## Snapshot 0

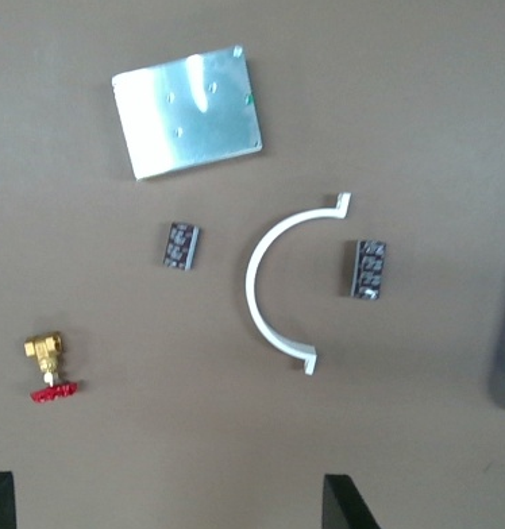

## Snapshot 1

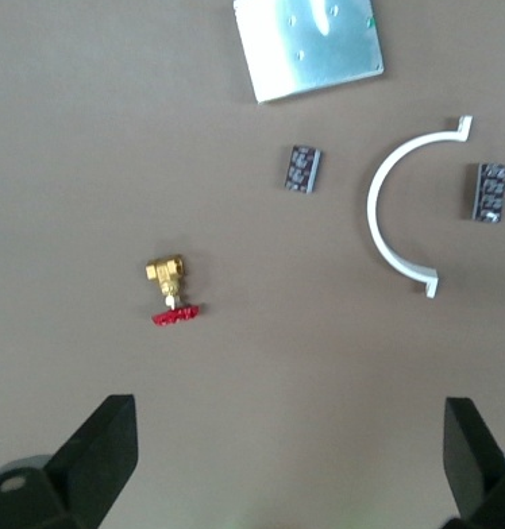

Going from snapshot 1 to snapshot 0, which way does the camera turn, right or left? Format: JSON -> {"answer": "right"}
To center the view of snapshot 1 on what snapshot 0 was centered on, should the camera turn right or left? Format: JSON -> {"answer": "right"}
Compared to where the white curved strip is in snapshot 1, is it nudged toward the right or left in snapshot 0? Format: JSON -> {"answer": "left"}
